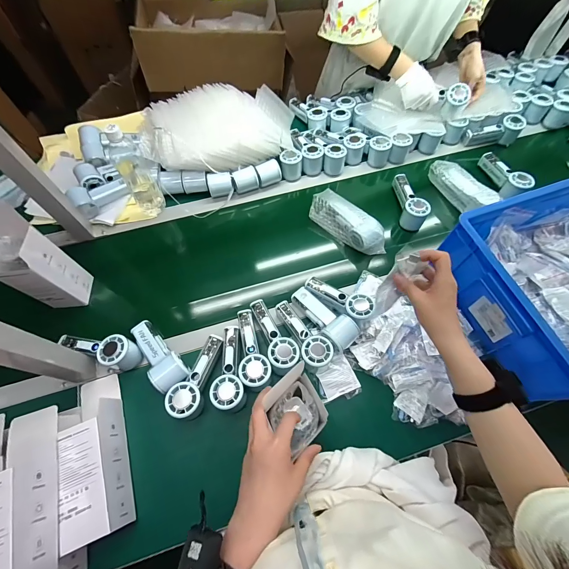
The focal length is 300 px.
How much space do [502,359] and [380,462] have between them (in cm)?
31.3

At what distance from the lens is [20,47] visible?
1716 millimetres

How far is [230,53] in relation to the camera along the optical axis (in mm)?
1082

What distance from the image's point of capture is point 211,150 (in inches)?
26.80

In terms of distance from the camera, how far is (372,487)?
403mm

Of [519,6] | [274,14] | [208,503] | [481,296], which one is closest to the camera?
[208,503]

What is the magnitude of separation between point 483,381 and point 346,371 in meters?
0.24

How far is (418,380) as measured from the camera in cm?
54.5

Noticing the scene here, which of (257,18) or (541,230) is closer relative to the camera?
(541,230)

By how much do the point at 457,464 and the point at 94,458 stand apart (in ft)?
2.59

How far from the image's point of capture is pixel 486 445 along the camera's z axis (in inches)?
14.70

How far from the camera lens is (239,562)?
0.28m

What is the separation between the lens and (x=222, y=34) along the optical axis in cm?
104.1

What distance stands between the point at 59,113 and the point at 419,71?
2.49 m

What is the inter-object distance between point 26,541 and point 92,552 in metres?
0.13

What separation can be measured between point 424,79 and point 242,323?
753 mm

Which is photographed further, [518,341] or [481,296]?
[481,296]

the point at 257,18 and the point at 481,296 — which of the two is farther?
the point at 257,18

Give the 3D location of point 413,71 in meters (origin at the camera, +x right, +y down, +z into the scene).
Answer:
(0.321, -0.531, 0.734)

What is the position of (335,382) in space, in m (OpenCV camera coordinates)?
(0.097, 0.186, 0.562)

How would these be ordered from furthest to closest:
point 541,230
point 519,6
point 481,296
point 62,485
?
point 519,6 → point 541,230 → point 481,296 → point 62,485

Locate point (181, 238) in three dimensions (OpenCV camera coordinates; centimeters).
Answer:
(-30.2, -13.6, 86.7)

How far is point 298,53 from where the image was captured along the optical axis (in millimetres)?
1520
